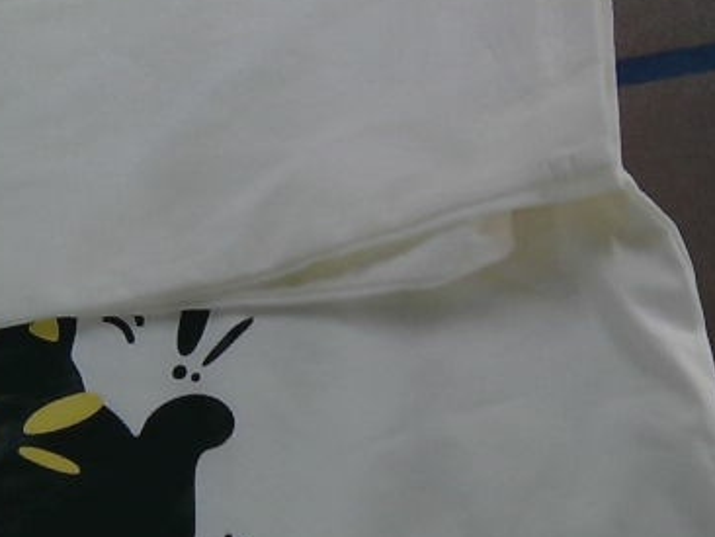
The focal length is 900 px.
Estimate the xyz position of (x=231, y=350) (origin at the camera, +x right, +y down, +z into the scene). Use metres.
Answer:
(-0.040, 0.026, 0.291)

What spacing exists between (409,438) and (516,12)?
0.146 meters

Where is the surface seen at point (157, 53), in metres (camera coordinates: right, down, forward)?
(-0.073, -0.078, 0.342)

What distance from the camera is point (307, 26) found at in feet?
1.082

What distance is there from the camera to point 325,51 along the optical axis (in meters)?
0.323

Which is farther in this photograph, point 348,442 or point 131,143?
point 131,143

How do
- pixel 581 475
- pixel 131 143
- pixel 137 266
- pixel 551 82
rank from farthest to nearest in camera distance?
pixel 131 143
pixel 137 266
pixel 551 82
pixel 581 475

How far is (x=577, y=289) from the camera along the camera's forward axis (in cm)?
27.2

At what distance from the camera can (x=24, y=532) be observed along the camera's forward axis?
0.286 m

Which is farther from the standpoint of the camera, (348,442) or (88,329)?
(88,329)

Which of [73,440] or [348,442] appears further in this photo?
[73,440]

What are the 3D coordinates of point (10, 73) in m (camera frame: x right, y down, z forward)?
(-0.130, -0.073, 0.356)

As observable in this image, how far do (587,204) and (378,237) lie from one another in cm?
6.5

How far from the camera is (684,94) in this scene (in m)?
0.287

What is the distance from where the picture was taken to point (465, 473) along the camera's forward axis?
0.846 feet

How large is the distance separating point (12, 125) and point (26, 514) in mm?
144

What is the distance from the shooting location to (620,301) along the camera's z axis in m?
0.262

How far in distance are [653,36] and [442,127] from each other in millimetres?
75

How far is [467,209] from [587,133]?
0.134 ft

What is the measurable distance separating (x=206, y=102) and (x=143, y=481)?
13.3 cm

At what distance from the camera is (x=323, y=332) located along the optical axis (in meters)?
0.285

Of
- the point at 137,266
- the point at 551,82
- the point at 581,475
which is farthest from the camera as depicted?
the point at 137,266

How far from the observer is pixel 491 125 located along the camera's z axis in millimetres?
283
